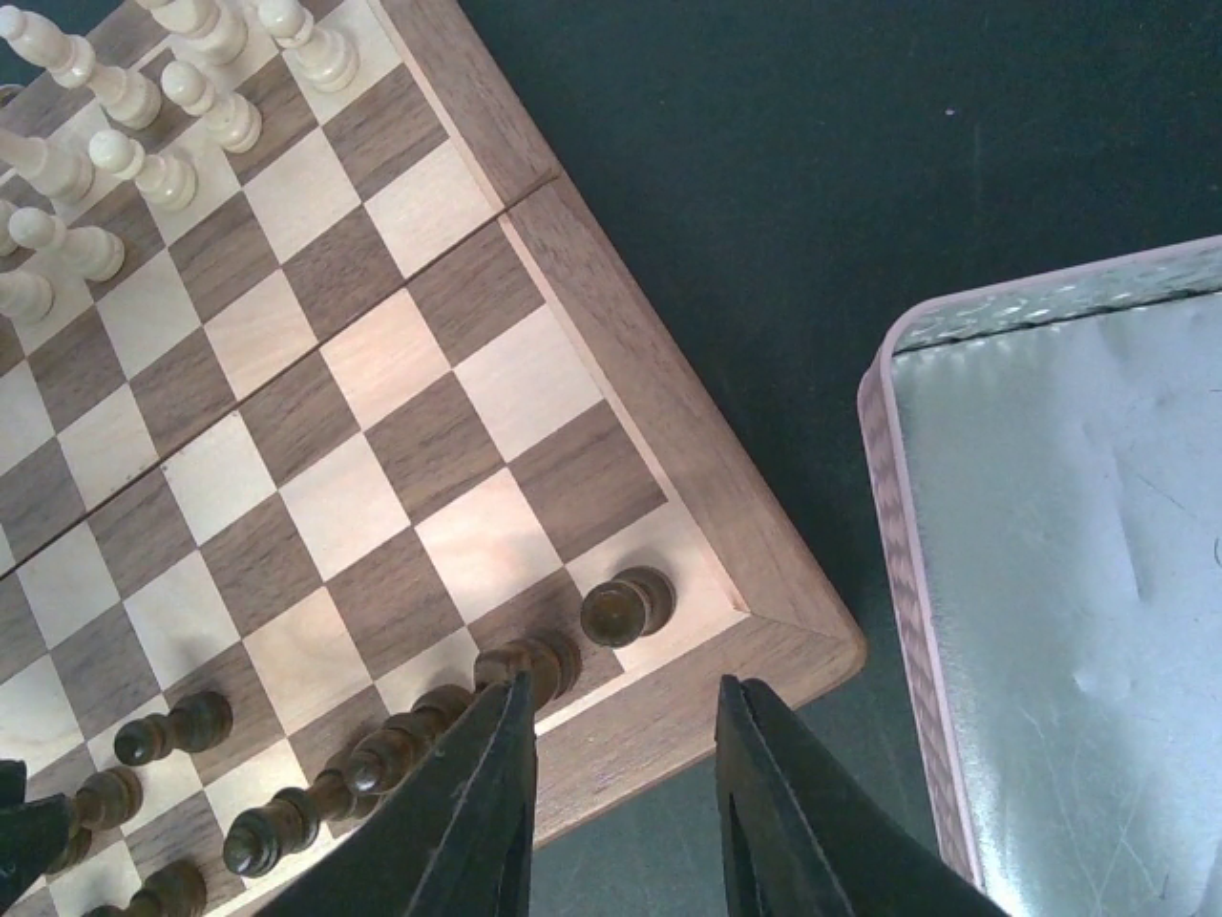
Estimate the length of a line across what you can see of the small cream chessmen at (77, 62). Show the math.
Physical span ~ 1.4 cm
Opposite edges: (63, 84), (90, 44)
Apparent span = sqrt((90 - 63)**2 + (84 - 44)**2) = 48 px
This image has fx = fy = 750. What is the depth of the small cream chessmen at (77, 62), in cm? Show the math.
Depth = focal length * physical span / apparent span = 750 * 1.4 / 48 = 21.9 cm
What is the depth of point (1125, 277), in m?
0.153
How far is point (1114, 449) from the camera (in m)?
0.177
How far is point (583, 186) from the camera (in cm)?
22.0
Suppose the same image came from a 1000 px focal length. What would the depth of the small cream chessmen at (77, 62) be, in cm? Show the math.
Depth = focal length * physical span / apparent span = 1000 * 1.4 / 48 = 29.2 cm
